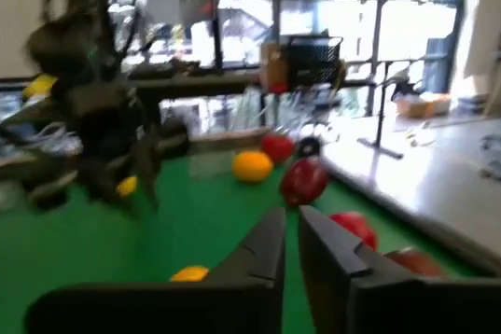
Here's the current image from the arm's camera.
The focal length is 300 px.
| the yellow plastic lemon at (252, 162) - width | 75 millimetres |
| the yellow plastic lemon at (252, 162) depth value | 554 millimetres |
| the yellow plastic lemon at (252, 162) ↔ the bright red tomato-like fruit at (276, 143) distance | 98 millimetres |
